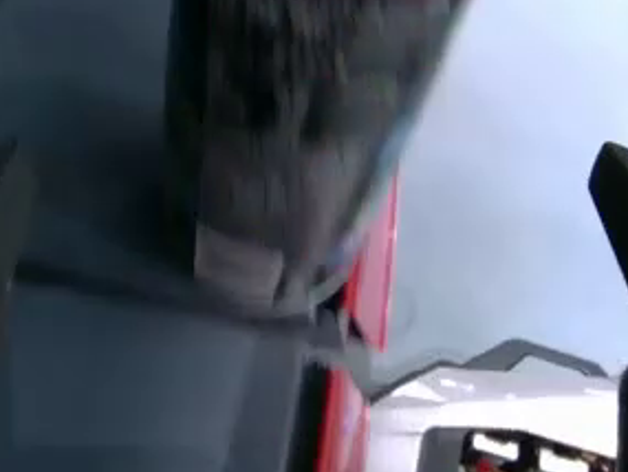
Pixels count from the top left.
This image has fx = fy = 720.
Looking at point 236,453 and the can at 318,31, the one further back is point 236,453.
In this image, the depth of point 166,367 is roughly 0.22 metres.
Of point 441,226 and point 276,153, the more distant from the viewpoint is point 441,226.
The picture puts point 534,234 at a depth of 1.38 metres.
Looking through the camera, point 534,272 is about 1.34 metres away.
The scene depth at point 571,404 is 1.01 metres.
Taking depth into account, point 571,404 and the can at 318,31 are 0.98 metres apart.
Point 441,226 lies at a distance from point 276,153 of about 1.22 metres.
